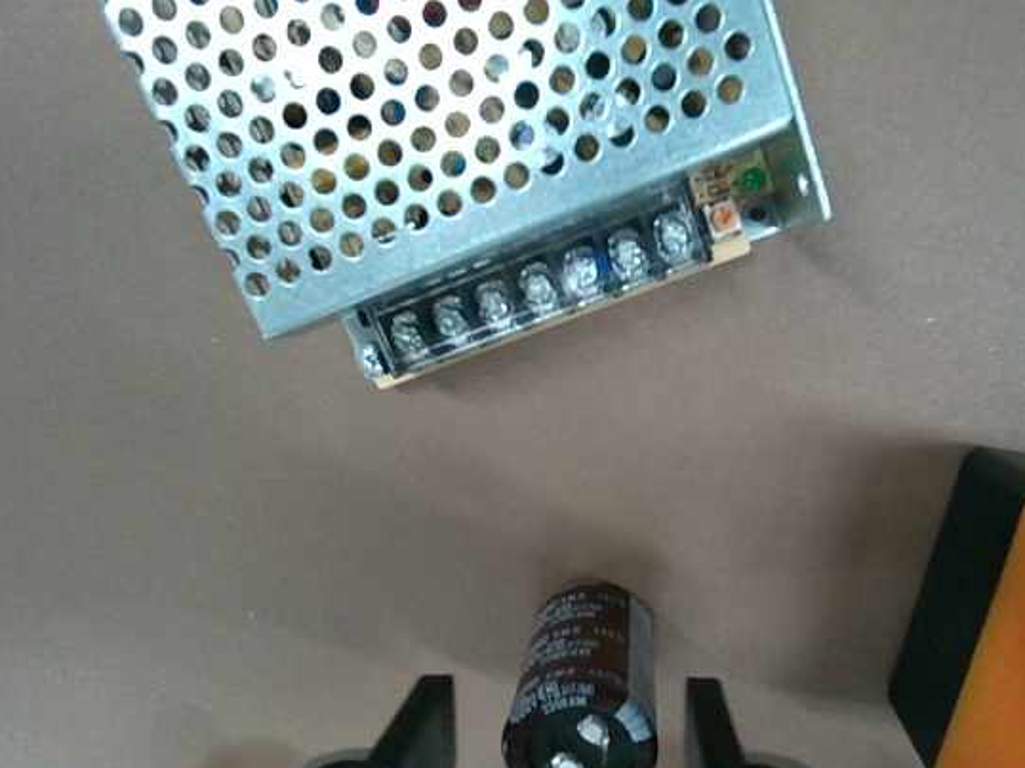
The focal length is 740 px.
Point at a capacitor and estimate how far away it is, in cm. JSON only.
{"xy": [580, 671], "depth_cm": 14.2}
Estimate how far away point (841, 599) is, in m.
0.179
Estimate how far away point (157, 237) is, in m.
0.160
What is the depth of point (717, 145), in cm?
11.5
